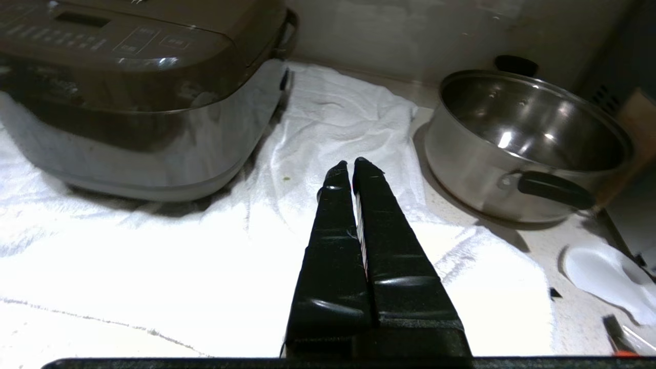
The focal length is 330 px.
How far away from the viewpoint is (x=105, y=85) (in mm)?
257

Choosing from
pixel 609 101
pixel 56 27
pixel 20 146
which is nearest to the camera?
pixel 56 27

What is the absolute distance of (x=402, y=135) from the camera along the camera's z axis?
53.6 centimetres

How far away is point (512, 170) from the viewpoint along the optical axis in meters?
0.383

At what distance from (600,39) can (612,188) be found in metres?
0.275

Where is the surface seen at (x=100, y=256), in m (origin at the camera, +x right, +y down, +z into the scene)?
(-0.228, 0.069, 0.331)

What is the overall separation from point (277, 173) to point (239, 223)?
94 millimetres

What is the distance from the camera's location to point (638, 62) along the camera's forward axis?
47.3cm

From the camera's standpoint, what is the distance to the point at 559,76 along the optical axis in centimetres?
59.9

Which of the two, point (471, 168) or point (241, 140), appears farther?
point (471, 168)

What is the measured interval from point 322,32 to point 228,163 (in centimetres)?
40.0

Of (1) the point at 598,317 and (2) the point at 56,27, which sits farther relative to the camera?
(1) the point at 598,317

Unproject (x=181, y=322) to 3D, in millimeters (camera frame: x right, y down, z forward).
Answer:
(-131, 120, 295)

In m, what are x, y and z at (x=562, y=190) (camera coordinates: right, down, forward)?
(0.232, 0.003, 0.324)

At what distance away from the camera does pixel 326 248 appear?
0.295ft

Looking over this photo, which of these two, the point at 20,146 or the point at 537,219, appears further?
the point at 537,219

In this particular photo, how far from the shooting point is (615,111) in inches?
19.55

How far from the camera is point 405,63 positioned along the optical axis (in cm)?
64.1

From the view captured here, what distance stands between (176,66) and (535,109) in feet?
1.733

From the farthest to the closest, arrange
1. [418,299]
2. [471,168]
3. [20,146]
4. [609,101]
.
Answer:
[609,101] > [471,168] > [20,146] > [418,299]

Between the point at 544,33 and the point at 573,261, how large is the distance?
1.276 feet

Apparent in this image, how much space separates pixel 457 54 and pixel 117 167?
579 millimetres

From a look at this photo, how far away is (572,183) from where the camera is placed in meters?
0.335
